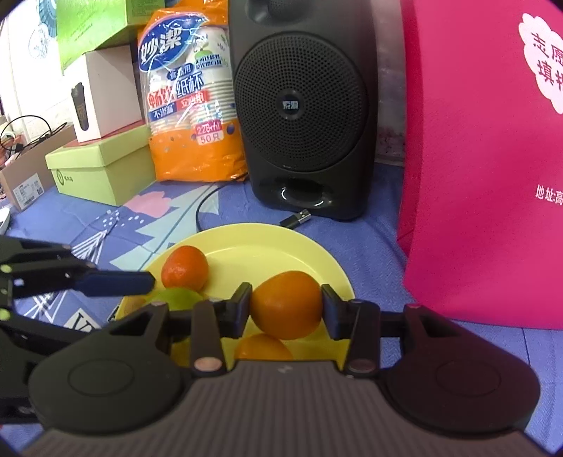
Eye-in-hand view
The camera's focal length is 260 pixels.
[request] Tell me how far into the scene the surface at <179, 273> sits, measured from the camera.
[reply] Around 183 millimetres.
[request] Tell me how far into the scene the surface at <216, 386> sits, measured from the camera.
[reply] Around 48 millimetres.
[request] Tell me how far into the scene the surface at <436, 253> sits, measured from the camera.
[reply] Around 124 millimetres.
